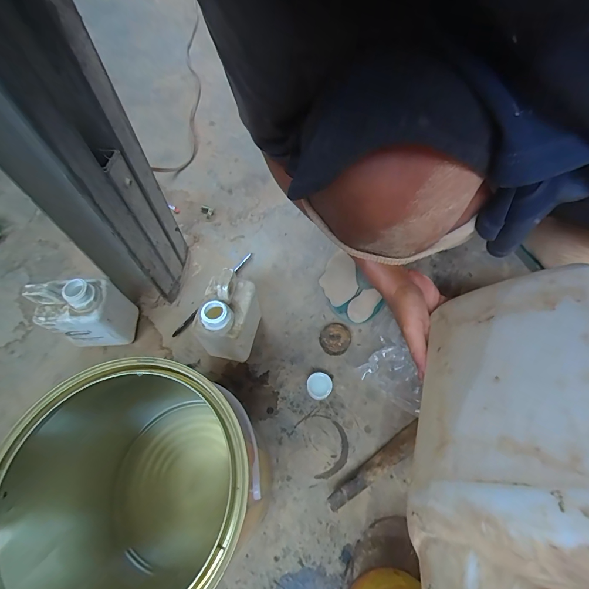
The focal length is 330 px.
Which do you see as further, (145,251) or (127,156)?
(145,251)

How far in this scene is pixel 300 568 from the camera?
376mm

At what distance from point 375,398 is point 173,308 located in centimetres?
33.6

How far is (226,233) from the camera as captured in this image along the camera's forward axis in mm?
601

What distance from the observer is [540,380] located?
25.3 cm

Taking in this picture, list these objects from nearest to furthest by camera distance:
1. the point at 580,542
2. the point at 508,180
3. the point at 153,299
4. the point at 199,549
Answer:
the point at 508,180, the point at 580,542, the point at 199,549, the point at 153,299

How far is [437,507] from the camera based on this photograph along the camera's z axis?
0.804ft

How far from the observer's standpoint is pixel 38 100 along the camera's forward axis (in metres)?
0.254

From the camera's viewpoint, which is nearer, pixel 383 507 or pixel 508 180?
pixel 508 180

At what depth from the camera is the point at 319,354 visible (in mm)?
496

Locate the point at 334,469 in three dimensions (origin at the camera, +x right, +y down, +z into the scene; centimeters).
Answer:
(5.1, 22.4, 42.4)

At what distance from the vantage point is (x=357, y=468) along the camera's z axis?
1.386 feet

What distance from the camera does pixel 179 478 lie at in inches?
15.93

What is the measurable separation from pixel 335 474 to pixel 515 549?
0.787ft

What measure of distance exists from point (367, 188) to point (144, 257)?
0.348 m

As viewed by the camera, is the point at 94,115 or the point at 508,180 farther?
the point at 94,115

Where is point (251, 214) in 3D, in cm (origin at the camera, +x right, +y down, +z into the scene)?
(-8.0, -15.1, 62.6)

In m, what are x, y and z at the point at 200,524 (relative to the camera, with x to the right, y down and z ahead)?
(-0.106, 0.260, 0.374)

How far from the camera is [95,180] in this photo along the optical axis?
319 mm

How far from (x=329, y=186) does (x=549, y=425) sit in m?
0.223

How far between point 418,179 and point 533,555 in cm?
23.7

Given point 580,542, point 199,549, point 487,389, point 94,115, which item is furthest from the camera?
point 199,549

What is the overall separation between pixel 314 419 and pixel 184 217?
422mm
